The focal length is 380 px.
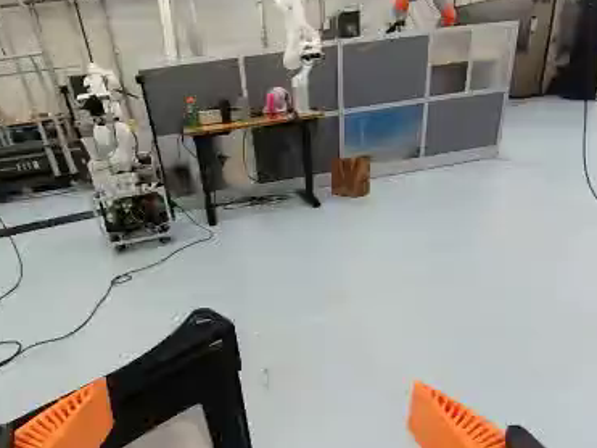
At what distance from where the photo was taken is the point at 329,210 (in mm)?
3330

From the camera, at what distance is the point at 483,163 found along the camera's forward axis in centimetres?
443.1

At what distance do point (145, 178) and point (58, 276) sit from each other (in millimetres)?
913

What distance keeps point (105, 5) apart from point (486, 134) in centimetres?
656.1

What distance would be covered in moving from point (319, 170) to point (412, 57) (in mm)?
1314

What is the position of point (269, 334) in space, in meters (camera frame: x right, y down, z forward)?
(-0.126, 0.485, 1.630)

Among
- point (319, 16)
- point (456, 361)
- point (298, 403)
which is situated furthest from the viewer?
point (319, 16)

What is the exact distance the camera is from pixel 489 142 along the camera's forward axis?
179.66 inches

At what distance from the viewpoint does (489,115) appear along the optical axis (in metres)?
4.473

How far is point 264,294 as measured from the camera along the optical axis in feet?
6.572

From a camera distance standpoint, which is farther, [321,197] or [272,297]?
[321,197]

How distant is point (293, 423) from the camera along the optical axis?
44.36 inches

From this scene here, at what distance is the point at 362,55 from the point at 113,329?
331.2 centimetres

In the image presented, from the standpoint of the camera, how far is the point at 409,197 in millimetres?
3482

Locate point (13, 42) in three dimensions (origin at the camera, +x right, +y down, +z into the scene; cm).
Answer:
(-481.3, -302.5, 674.8)

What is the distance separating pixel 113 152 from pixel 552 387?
8.656ft

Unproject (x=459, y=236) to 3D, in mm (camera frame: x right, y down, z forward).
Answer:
(1008, 96, 2561)

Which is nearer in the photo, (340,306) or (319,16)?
(340,306)

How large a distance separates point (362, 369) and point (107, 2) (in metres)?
8.032

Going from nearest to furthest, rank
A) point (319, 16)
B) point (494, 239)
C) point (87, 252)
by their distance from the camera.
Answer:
point (494, 239)
point (87, 252)
point (319, 16)

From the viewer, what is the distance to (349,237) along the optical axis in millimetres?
2688

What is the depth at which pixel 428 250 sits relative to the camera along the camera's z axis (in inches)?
94.52

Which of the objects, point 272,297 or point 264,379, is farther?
point 272,297
